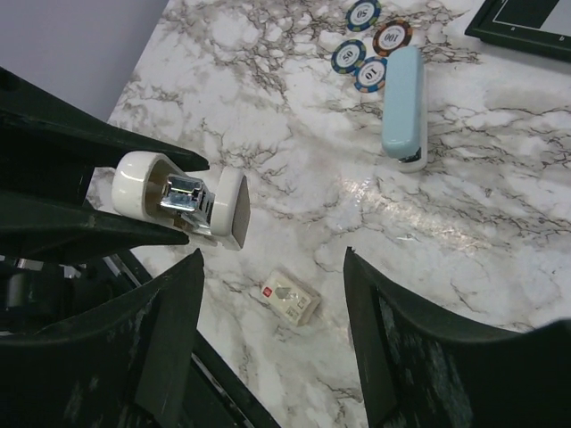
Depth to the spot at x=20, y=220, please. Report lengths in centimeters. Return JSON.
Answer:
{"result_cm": 12.8}
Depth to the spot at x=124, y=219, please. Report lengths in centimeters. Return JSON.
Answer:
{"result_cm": 14.4}
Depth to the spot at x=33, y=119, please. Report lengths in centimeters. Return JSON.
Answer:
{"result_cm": 13.9}
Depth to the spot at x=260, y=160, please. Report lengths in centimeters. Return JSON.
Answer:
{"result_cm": 41.3}
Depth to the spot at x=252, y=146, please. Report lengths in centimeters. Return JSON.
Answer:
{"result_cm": 42.5}
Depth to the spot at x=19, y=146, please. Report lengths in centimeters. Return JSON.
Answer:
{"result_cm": 15.7}
